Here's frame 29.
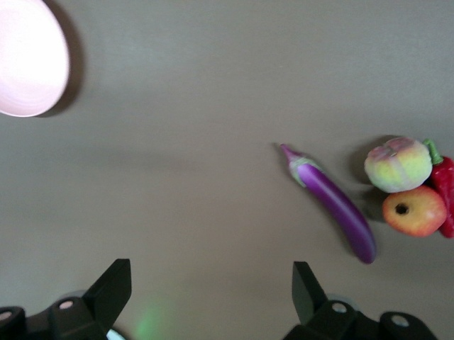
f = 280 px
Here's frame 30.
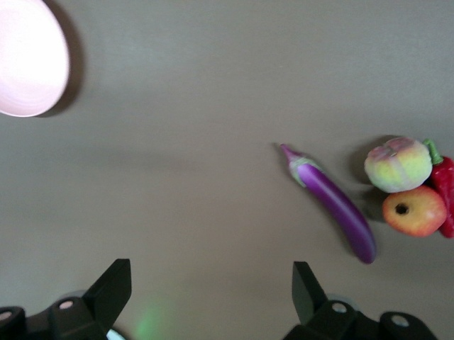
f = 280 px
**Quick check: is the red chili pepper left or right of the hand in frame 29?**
right

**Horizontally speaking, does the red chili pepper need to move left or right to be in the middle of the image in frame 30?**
left

